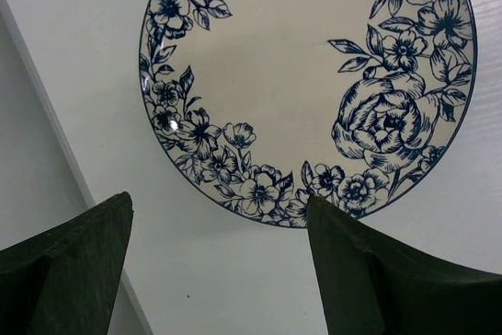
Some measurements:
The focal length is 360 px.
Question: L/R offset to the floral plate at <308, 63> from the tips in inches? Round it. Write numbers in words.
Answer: Right by two inches

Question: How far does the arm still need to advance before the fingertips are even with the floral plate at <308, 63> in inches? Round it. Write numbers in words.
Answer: Five inches

